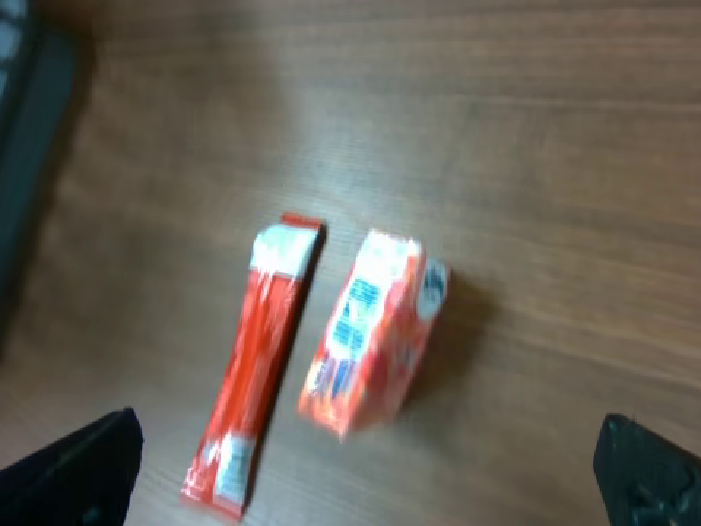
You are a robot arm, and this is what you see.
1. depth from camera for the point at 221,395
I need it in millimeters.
240 mm.
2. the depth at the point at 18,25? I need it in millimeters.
312 mm.
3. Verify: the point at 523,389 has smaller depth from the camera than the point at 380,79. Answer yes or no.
Yes.
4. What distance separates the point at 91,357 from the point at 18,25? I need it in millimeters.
220 mm.
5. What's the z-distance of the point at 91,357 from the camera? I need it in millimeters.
294 mm.
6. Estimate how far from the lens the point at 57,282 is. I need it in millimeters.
320 mm.
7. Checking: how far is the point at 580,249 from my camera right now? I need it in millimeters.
192 mm.
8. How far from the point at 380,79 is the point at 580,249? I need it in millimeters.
133 mm.
